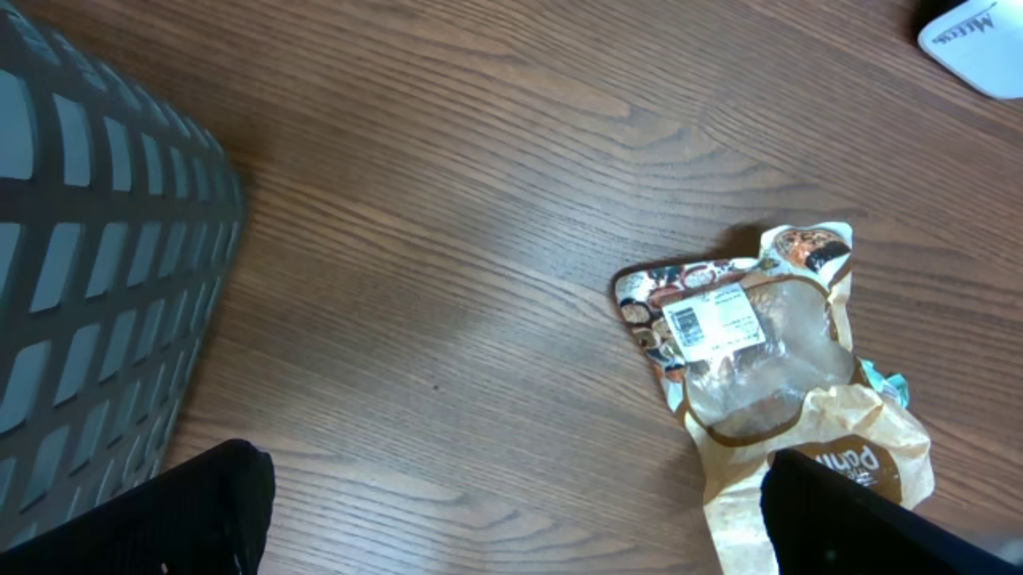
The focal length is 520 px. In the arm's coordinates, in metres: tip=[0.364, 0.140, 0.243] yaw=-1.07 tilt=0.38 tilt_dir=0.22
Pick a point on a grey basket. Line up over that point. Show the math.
Grey basket: pixel (80, 321)
Going straight down, the gripper lands at: (470, 304)
Error right in the image ≈ -0.127 m
Error up in the image ≈ 0.015 m, ignoring height (the point only appears below the landing spot because of the viewpoint)
Image right, in the arm's axes = (cos(yaw), sin(yaw)) = (cos(-1.07), sin(-1.07)) = (0.480, -0.877)
Image up, in the arm's axes = (-sin(yaw), cos(yaw)) = (0.877, 0.480)
Move = error right · image right + error up · image up = -0.127 · (0.480, -0.877) + 0.015 · (0.877, 0.480) = (-0.048, 0.119) m
Target = tip + move = (0.364, 0.140) + (-0.048, 0.119) = (0.316, 0.259) m
Distance to move = √((-0.048)² + 0.119²) = 0.128 m
Lined up to begin with (within 0.02 m)? 0.128 ≥ 0.02, so no
